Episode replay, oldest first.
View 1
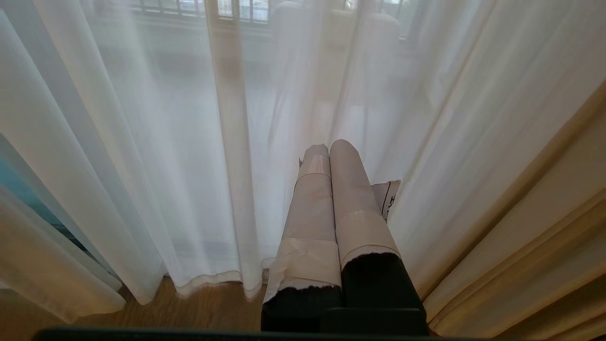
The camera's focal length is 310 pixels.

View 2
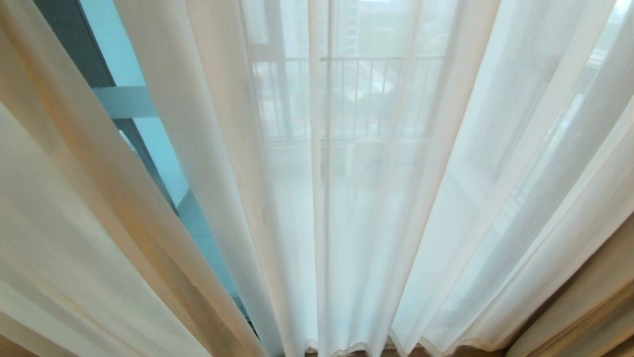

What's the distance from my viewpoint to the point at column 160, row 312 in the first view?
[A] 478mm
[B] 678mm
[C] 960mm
C
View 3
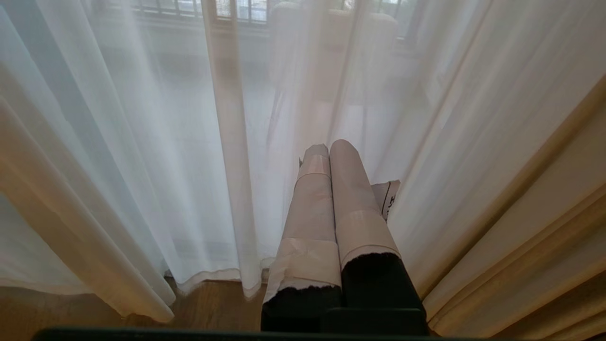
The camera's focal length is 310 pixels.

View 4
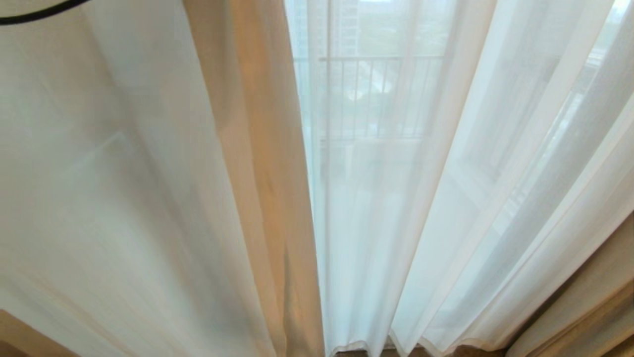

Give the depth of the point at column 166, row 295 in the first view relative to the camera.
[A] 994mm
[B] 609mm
A
